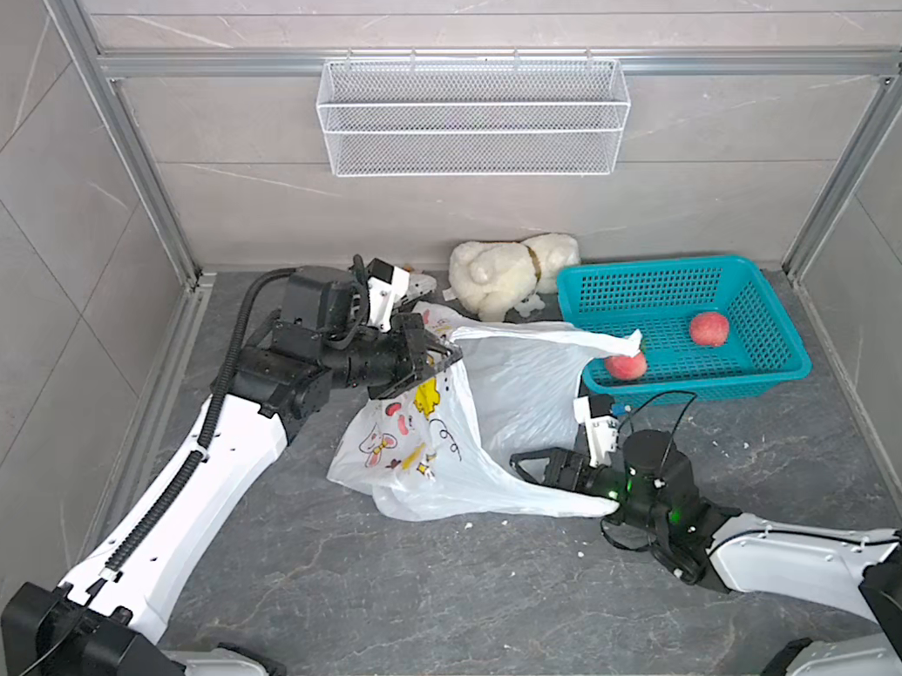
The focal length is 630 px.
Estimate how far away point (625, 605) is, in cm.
83.8
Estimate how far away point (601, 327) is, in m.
1.137
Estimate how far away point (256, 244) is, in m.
1.235
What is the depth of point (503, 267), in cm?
108.3
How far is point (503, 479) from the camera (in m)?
0.716
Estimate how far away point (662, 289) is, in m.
1.126
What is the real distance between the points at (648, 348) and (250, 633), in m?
0.756
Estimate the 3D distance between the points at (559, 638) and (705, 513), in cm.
27.5
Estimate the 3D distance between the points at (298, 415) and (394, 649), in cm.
43.1
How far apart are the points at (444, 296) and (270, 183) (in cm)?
37.0
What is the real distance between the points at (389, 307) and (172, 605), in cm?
34.7
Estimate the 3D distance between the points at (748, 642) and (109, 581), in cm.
76.7
